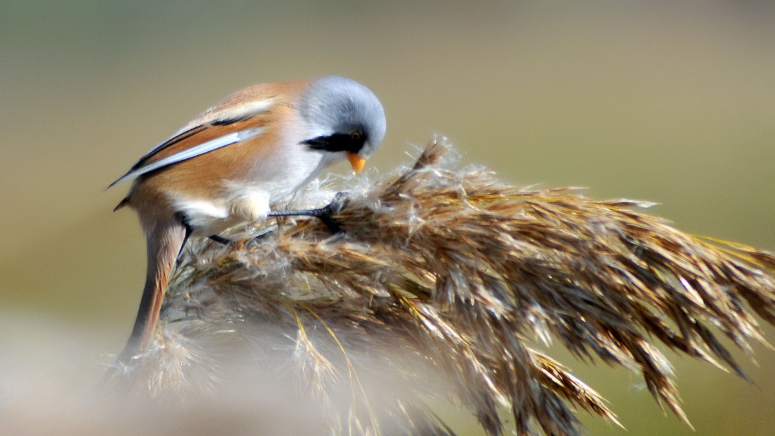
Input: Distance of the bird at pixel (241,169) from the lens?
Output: Roughly 10.6 inches from the viewpoint.
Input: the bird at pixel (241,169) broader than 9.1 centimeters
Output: no
